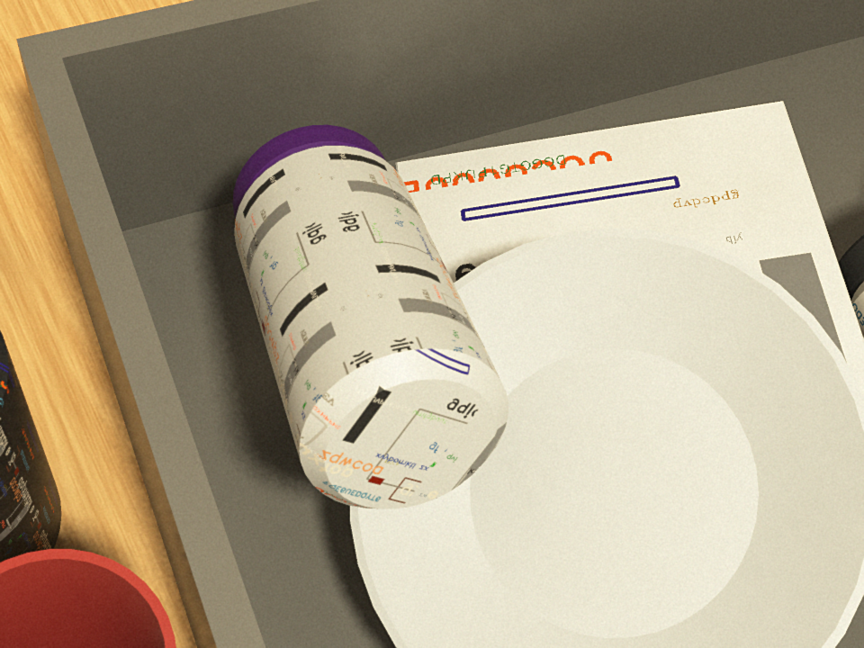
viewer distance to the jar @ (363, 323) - 0.375 m.
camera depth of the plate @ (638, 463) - 0.445 m.
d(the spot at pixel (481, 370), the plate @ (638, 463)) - 0.095 m.
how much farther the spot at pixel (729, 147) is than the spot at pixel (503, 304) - 0.078 m.
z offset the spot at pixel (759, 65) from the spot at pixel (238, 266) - 0.089 m.
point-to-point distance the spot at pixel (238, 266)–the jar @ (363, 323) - 0.198 m.
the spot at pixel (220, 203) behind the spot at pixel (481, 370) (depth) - 0.198 m.
